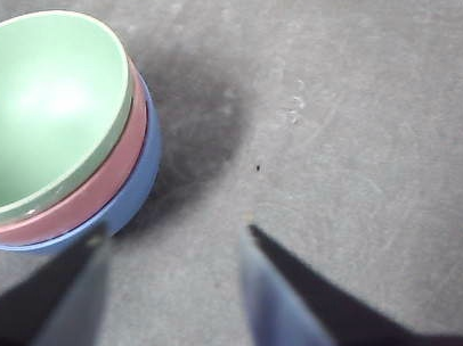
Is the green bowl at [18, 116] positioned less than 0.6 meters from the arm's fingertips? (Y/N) Y.
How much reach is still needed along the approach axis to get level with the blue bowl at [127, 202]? 161 millimeters.
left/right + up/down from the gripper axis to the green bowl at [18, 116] 116 millimeters left, 52 millimeters down.
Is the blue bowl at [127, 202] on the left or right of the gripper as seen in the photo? Left.
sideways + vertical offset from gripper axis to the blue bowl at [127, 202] 29 millimeters left, 73 millimeters down.
